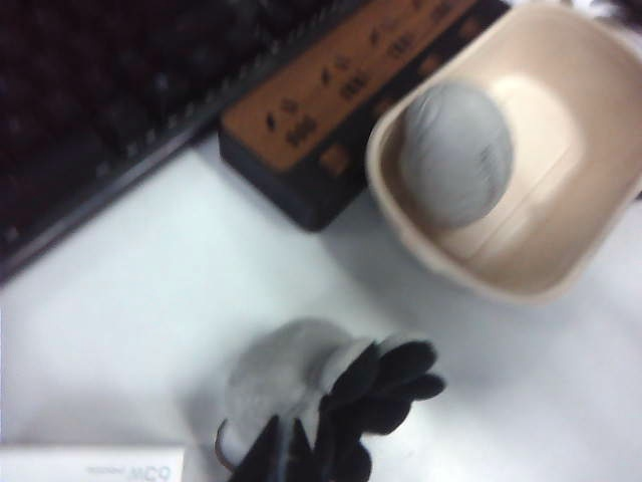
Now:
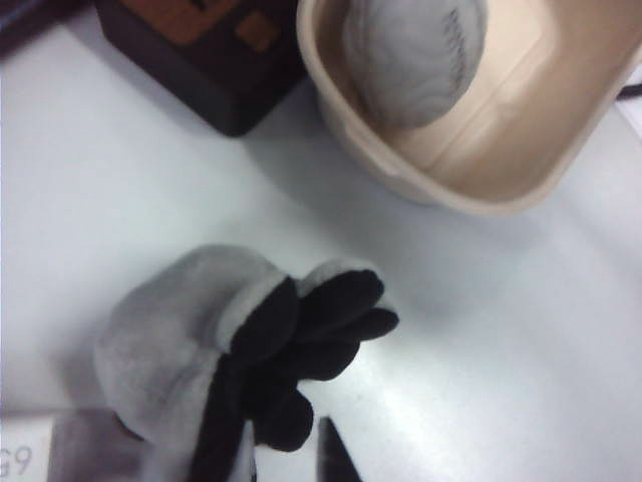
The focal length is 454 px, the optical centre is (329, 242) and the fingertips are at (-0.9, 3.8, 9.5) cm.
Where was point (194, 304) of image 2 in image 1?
[300, 359]
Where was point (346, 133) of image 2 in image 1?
[401, 237]
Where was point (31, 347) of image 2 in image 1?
[164, 393]
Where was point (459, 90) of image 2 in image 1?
[494, 200]
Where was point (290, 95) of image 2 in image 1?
[357, 199]
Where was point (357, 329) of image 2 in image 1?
[413, 390]
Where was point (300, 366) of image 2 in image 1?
[365, 417]
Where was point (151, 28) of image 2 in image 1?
[258, 161]
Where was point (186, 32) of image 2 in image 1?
[282, 163]
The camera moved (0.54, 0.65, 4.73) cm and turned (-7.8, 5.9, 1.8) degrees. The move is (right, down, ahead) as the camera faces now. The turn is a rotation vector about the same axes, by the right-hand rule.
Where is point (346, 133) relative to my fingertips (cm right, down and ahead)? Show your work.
Same point in image 1: (401, 237)
Lens distortion: small
Without the rotation = (401, 237) rotated by (7.8, -5.9, -1.8) degrees = (353, 174)
Shift in y = 174 − 133 = 41 px
Pixels from centre = 174 − 242 = -68 px
Depth = (focal length × move down − pixels from centre × move ahead) ÷ shift = (454 × 0.65 − (-68) × 4.73) ÷ 41 = (295.1 − (-321.64)) ÷ 41 = 616.74 ÷ 41 = 15.0 cm
Right of the camera = (x − centre x) × depth ÷ focal length = (346 − 329) × 15.0 ÷ 454 = 0.6 cm
Down from the camera = (y − centre y) × depth ÷ focal length = (133 − 242) × 15.0 ÷ 454 = -3.6 cm
Offset = (right, down, depth) − fingertips = (0.6, -3.6, 15.0) − (-0.9, 3.8, 9.5) = (1.5, -7.4, 5.5) cm
Between the fingers? no
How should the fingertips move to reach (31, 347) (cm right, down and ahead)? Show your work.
Same point in image 1: (164, 393)
Lens distortion: small
Without the rotation = (164, 393) rotated by (7.8, -5.9, -1.8) degrees = (120, 338)
Shift in x = 120 − 31 = 89 px
Pixels from centre = 120 − 329 = -209 px
Depth = (focal length × move right − pixels from centre × move ahead) ÷ shift = (454 × 0.54 − (-209) × 4.73) ÷ 89 = (245.16 − (-988.57)) ÷ 89 = 1233.73 ÷ 89 = 13.9 cm
Right of the camera = (x − centre x) × depth ÷ focal length = (31 − 329) × 13.9 ÷ 454 = -9.1 cm
Down from the camera = (y − centre y) × depth ÷ focal length = (347 − 242) × 13.9 ÷ 454 = 3.2 cm
Offset = (right, down, depth) − fingertips = (-9.1, 3.2, 13.9) − (-0.9, 3.8, 9.5) = (-8.2, -0.6, 4.4) cm
Between the fingers? no
